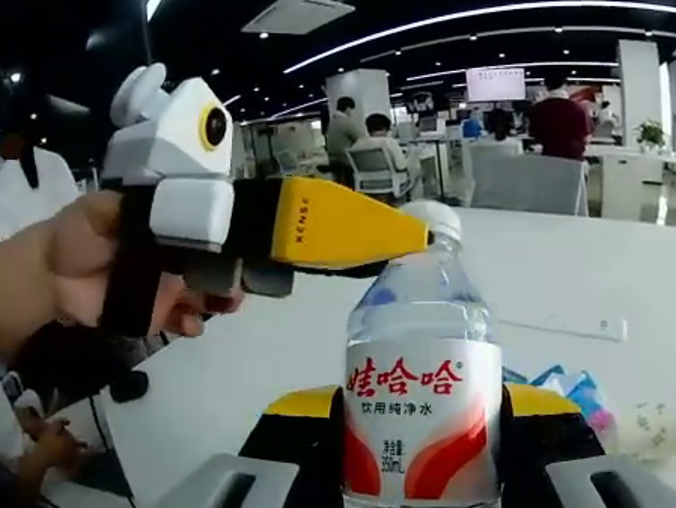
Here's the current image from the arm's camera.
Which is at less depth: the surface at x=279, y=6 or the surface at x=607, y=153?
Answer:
Closer: the surface at x=607, y=153
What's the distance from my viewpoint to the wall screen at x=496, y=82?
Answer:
I'd say 2.61 m.
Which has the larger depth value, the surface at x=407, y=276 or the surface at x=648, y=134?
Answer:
My answer is the surface at x=648, y=134.
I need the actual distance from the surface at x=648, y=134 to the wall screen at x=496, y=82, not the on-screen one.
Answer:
That's roughly 1.71 m.
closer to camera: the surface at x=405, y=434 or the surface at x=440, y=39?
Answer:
the surface at x=405, y=434
